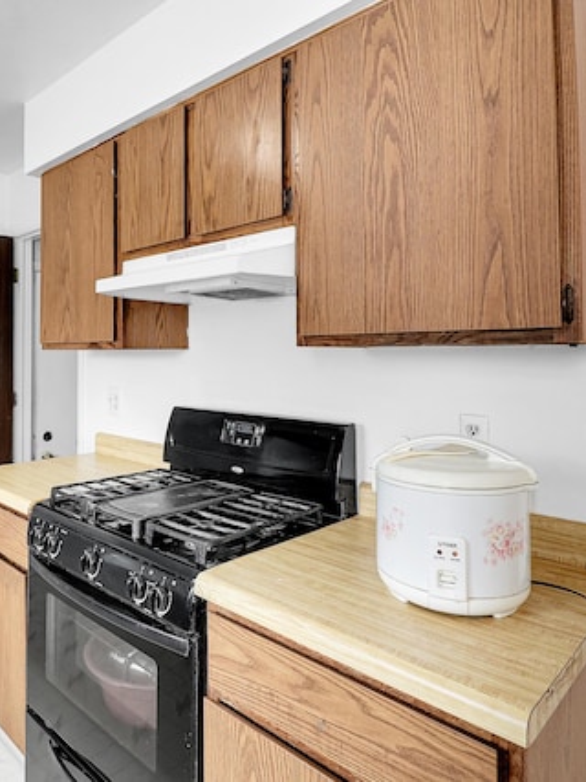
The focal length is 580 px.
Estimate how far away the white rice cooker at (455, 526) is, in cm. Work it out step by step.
Opposite edges: (455, 435), (455, 615)
Physical span ~ 29.1 cm
Span in pixels = 615 - 435 = 180 px
Distance = focal length * physical span / span in pixels = 580 * 29.1 / 180 = 93.8 cm
